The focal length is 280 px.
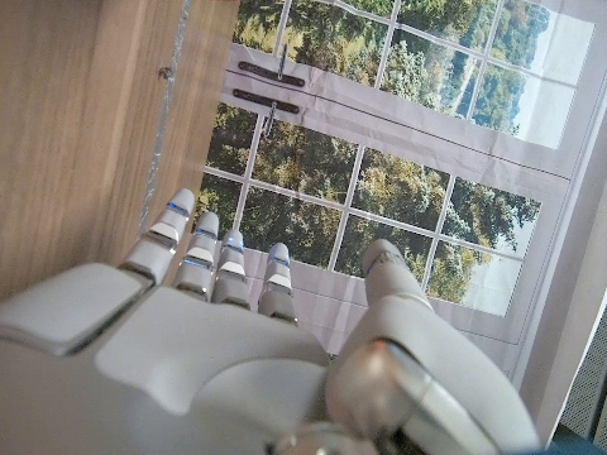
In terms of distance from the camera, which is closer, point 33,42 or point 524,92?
point 33,42

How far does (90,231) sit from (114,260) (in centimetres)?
5.1

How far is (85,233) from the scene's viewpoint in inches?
6.51

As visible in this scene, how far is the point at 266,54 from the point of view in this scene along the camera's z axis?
523 mm

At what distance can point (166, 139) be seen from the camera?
0.277m

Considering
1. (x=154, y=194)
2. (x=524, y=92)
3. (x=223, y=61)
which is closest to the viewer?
(x=154, y=194)

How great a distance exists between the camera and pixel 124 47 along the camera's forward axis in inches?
6.64

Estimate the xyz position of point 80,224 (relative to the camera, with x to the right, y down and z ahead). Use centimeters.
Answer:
(-13.5, -0.2, 15.9)

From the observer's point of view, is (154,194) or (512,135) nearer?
(154,194)

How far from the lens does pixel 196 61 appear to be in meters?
0.324

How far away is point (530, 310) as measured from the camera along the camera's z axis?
0.646 metres

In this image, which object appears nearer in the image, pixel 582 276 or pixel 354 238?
pixel 354 238

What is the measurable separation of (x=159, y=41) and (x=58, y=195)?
0.147 m

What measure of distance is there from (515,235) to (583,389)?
1.038 m

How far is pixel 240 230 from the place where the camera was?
20.94 inches

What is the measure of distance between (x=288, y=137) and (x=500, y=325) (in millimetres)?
579

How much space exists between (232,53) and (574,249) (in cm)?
79.8

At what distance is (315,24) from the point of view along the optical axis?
536 millimetres

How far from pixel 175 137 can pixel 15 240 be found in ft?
0.699

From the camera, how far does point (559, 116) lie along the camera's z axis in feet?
2.054

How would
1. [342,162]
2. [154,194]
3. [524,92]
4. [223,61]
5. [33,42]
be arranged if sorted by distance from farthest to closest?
1. [524,92]
2. [342,162]
3. [223,61]
4. [154,194]
5. [33,42]

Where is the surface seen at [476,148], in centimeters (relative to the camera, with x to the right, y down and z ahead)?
(34.2, -14.5, 60.1)

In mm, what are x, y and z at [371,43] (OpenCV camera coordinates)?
(124, -319, 553)
